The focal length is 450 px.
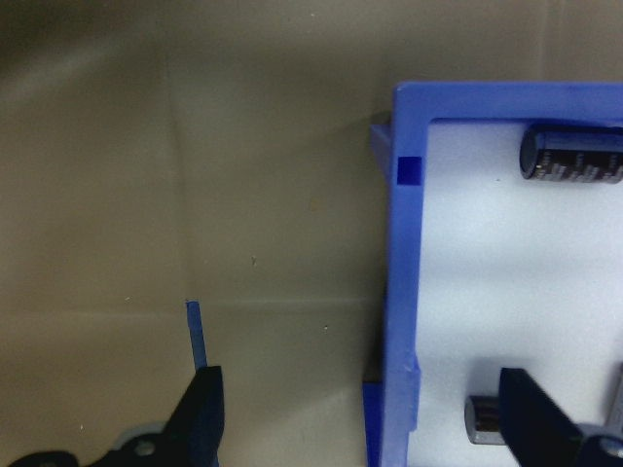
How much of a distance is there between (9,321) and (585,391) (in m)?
0.41

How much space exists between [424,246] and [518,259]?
58mm

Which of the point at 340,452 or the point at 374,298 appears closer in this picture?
the point at 374,298

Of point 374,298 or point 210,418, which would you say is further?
point 374,298

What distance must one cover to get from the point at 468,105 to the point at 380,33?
140mm

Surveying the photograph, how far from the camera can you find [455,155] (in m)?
0.27

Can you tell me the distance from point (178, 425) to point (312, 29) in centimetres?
23.5

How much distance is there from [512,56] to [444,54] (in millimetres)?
40

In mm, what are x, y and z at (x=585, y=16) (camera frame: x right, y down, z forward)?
(155, -126, 258)

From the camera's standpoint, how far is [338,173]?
29.1 centimetres

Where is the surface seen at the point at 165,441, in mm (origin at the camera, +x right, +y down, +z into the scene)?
(-35, 49, 106)

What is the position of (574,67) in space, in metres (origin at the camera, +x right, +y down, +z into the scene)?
(0.153, -0.099, 0.266)

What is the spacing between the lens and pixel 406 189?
0.16 meters

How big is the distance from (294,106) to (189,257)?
125 mm

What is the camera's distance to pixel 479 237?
10.92 inches

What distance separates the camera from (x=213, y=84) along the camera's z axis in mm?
281

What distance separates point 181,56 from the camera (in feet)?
0.91

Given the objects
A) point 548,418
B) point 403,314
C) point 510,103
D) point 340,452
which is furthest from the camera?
point 340,452

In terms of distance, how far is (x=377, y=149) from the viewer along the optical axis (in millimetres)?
279

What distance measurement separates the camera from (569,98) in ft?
0.49

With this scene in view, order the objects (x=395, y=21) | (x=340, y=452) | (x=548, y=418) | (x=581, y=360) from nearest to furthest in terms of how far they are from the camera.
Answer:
1. (x=548, y=418)
2. (x=395, y=21)
3. (x=581, y=360)
4. (x=340, y=452)

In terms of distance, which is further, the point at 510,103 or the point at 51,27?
the point at 51,27

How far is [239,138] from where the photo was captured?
0.949 feet
